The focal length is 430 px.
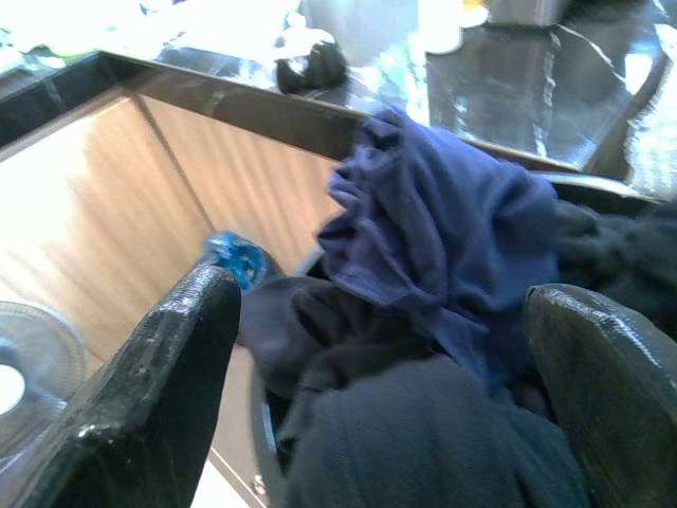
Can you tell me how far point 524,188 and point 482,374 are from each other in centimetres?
10.0

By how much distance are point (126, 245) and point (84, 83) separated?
0.401m

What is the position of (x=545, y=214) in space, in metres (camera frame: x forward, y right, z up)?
(0.224, 0.106, 0.020)

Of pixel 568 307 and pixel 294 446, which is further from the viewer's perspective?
pixel 294 446

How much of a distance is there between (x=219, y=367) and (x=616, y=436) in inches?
2.85

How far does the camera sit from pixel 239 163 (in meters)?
0.868

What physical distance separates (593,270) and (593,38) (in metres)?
0.370

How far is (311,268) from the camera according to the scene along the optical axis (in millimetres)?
345

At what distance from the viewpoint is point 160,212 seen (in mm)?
1155

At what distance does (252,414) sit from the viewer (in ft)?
0.797

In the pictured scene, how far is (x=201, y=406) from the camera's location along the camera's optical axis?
2.97 inches

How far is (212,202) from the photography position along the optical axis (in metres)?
1.094

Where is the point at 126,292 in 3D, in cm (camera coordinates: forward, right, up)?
(118.5, -59.8, -11.0)

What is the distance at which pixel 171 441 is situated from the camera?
66mm

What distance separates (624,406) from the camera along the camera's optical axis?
69 mm

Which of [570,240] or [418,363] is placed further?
[570,240]

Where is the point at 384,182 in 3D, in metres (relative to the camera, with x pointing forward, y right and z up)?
(0.223, 0.022, 0.037)

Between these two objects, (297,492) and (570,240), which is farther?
(570,240)

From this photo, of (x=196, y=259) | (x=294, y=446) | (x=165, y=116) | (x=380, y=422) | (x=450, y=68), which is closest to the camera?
(x=380, y=422)

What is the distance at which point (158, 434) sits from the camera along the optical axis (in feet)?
0.203

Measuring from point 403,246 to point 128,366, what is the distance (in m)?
0.165

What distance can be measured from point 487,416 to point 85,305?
1202mm

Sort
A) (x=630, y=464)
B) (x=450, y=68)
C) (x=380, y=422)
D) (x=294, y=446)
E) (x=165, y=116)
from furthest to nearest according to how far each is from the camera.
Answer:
(x=165, y=116) > (x=450, y=68) > (x=294, y=446) > (x=380, y=422) > (x=630, y=464)
